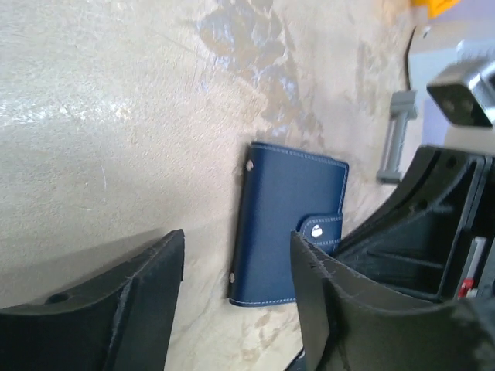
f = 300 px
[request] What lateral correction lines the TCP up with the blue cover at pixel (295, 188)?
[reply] Right by 0.036 m.
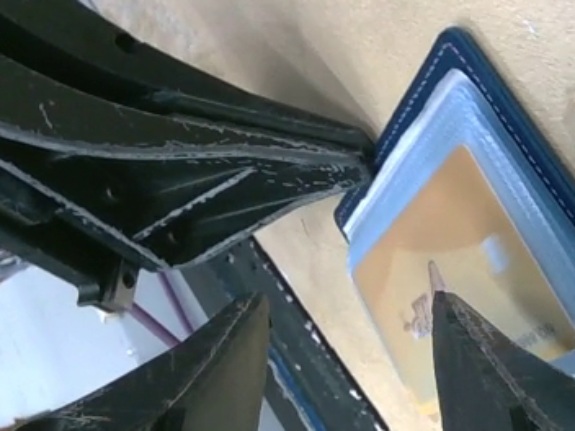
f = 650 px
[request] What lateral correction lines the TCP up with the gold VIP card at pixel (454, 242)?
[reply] Right by 0.028 m.
